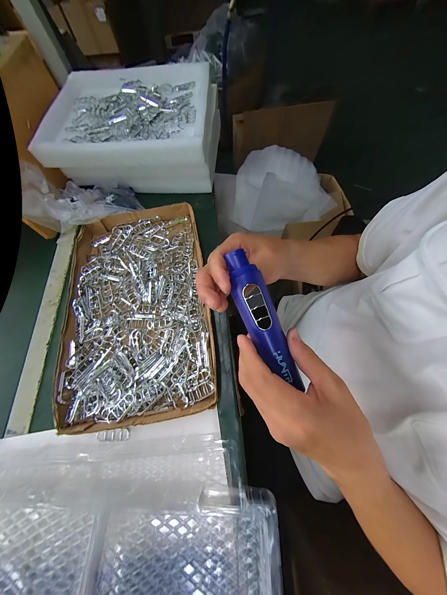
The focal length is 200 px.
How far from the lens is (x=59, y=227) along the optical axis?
0.440 m

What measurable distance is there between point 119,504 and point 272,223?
863 mm

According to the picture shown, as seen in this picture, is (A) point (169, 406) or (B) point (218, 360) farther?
(B) point (218, 360)

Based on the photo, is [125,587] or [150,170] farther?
[150,170]

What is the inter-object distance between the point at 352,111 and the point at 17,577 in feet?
6.261

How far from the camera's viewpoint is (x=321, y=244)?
0.352 m

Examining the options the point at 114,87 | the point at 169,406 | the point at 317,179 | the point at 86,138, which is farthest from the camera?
the point at 317,179

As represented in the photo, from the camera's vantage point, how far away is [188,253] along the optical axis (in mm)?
442

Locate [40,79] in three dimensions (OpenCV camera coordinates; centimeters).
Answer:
(-43.0, -51.2, 46.8)

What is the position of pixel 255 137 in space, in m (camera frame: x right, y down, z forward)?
(0.230, -1.134, 1.414)

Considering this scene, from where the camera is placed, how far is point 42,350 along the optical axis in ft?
1.251

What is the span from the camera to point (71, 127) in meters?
0.454

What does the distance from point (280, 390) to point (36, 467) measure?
1.282 ft

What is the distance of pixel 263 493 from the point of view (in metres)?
0.255

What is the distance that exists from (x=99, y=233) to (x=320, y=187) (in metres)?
1.001

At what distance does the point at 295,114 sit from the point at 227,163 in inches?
24.11

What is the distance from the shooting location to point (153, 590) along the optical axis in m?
0.223

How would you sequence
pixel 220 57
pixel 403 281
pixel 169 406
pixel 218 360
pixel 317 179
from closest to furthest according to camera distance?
pixel 403 281, pixel 169 406, pixel 218 360, pixel 317 179, pixel 220 57

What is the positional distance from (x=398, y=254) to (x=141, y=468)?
1.601ft

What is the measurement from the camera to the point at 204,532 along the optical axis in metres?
0.244

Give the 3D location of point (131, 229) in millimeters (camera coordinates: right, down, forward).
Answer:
(-216, -161, 470)

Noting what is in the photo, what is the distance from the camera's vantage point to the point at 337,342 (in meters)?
0.314

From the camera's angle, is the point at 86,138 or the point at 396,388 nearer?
the point at 396,388
